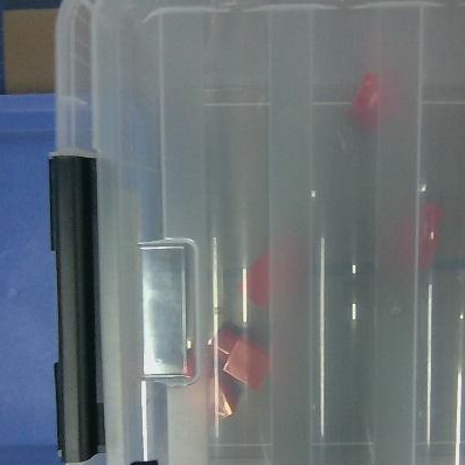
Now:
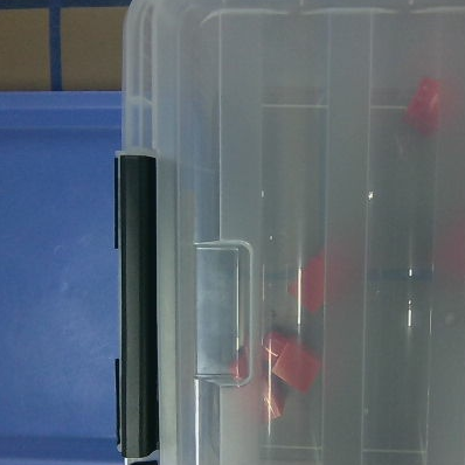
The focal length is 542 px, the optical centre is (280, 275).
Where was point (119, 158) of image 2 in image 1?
[52, 159]
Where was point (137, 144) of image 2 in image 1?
[70, 144]
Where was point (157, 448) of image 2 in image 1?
[99, 451]
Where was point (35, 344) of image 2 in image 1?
out of view
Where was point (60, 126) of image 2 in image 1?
[4, 130]
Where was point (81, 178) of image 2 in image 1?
[27, 182]
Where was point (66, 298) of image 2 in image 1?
[14, 304]
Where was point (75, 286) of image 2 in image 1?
[24, 292]
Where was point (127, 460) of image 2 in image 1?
out of view
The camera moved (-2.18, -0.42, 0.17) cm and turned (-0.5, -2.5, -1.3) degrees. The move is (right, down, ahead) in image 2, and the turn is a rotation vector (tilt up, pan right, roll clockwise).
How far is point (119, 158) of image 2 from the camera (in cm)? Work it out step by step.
In image 1: (52, 159)
Lens distortion: small
With the camera's turn undone = (52, 159) rotated by (0.5, 2.5, 1.3) degrees = (82, 151)
Parallax in x = 82 − 119 = -37 px
Pixels from centre = 82 − 280 = -198 px
Depth = (focal length × move right − pixels from centre × move ahead) ÷ parallax = (542 × (-2.18) − (-198) × 0.17) ÷ (-37) = (-1181.56 − (-33.66)) ÷ (-37) = -1147.9 ÷ (-37) = 31.0 cm
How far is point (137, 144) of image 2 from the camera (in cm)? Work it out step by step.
In image 1: (70, 144)
Lens distortion: small
With the camera's turn undone = (70, 144) rotated by (0.5, 2.5, 1.3) degrees = (99, 137)
Parallax in x = 99 − 137 = -38 px
Pixels from centre = 99 − 280 = -181 px
Depth = (focal length × move right − pixels from centre × move ahead) ÷ parallax = (542 × (-2.18) − (-181) × 0.17) ÷ (-38) = (-1181.56 − (-30.77)) ÷ (-38) = -1150.79 ÷ (-38) = 30.3 cm
